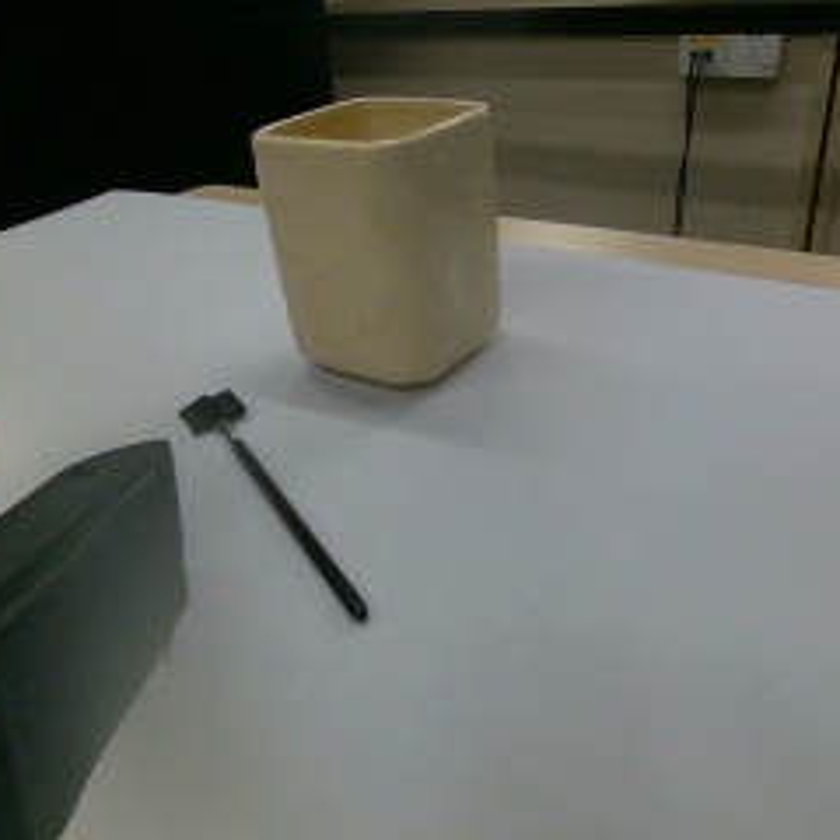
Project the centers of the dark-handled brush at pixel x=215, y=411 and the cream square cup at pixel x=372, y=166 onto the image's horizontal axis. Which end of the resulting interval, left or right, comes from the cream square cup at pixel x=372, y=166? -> right
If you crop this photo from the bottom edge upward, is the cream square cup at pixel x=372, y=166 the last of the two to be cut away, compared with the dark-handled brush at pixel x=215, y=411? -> yes
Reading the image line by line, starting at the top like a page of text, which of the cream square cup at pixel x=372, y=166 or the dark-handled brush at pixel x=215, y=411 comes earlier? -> the cream square cup
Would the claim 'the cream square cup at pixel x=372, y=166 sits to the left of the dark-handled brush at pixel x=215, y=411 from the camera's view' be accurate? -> no
